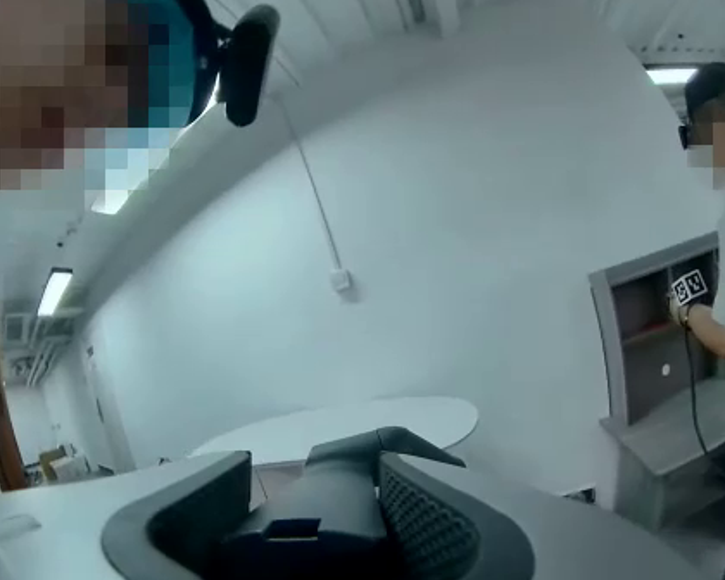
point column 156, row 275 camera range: 1.86 m
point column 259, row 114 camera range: 1.54 m
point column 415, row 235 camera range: 1.20 m
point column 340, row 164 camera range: 1.33 m
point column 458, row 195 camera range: 1.15 m
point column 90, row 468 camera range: 2.56 m
